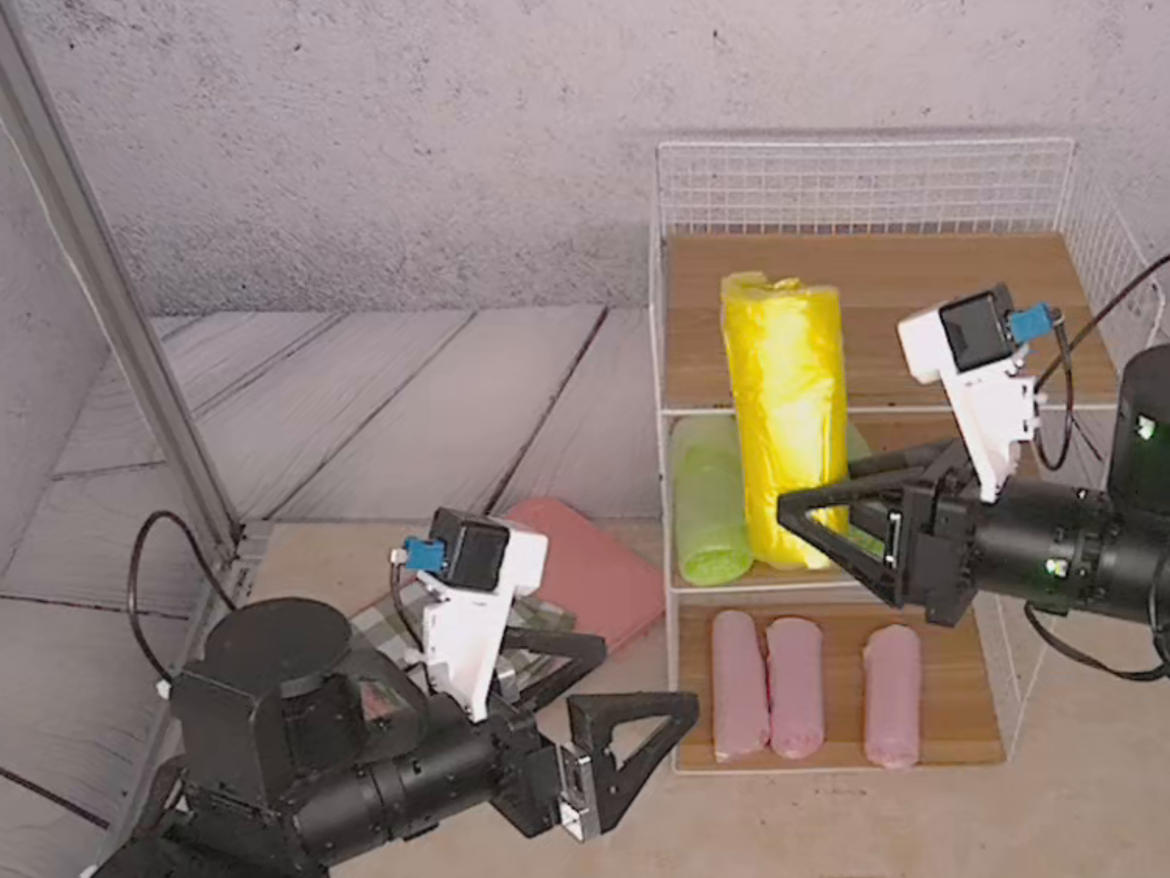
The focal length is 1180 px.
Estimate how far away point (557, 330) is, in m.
1.096
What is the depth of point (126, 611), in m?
0.432
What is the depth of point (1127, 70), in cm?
92.5
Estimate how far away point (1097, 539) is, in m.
0.532
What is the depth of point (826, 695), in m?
1.054
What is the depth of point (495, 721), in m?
0.533
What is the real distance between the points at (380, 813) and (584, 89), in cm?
65.3
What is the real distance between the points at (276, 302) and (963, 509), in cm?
80.1
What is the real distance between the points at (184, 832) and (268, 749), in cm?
7.7
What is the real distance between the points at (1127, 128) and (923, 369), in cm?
56.8
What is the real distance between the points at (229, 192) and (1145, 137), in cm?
76.5
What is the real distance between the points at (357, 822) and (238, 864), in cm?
5.0
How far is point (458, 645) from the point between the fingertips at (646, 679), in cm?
11.6
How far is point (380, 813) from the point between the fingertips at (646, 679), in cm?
15.9
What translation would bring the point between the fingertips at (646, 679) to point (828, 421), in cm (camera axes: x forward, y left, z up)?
-4.7, -9.1, 12.9
